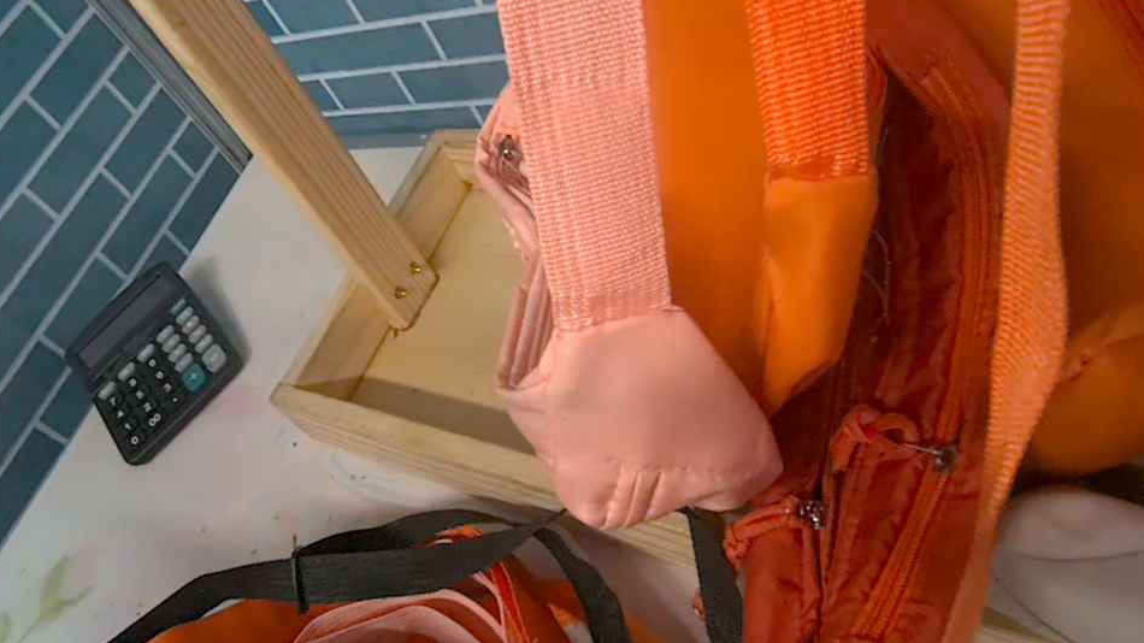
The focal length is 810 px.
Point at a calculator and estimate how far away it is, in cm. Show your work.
Position in the image: (155, 358)
Endpoints: (96, 409), (207, 312)
Size in the image = sqrt((207 - 96)^2 + (409 - 312)^2) = 147 px
Physical size ≈ 11.7 cm
Distance = focal length * physical size / size in the image = 810 * 11.7 / 147 = 64.5 cm
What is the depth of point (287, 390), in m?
0.54
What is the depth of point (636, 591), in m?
0.42
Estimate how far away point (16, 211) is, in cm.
70.6
